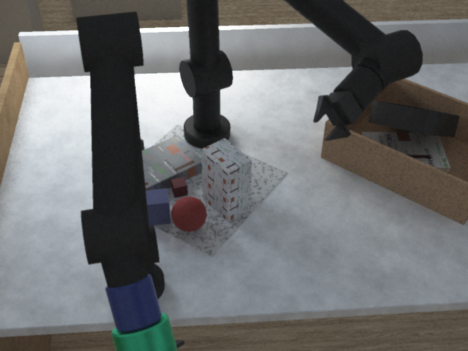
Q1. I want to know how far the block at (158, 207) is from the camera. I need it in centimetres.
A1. 154

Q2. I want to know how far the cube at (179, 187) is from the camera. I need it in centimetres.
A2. 162

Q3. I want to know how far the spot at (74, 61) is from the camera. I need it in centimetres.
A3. 207

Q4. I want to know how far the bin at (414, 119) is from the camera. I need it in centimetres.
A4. 164

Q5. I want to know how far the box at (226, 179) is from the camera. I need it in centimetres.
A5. 150

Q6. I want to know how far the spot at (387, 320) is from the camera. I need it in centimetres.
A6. 225

